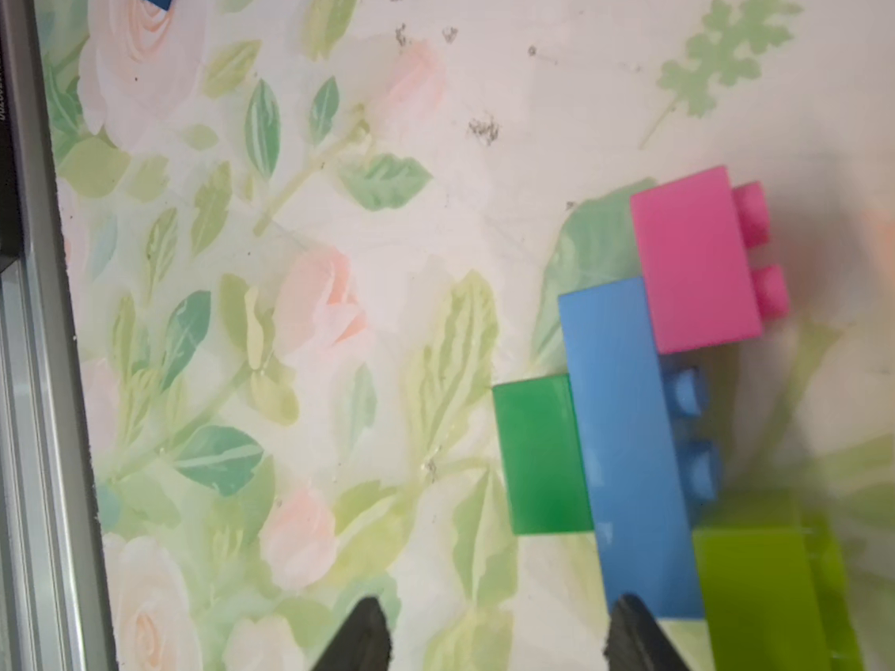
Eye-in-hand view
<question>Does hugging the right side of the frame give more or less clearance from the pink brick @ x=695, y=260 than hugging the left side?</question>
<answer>less</answer>
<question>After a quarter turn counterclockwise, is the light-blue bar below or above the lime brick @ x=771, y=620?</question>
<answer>below</answer>
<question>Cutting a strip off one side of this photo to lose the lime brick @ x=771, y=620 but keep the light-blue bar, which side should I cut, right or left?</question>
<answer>right</answer>
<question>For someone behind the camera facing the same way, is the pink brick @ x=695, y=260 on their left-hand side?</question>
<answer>no</answer>
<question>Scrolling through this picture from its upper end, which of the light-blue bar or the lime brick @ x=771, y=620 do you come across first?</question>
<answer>the light-blue bar</answer>
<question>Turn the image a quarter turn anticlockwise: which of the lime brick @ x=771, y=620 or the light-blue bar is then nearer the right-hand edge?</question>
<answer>the lime brick</answer>
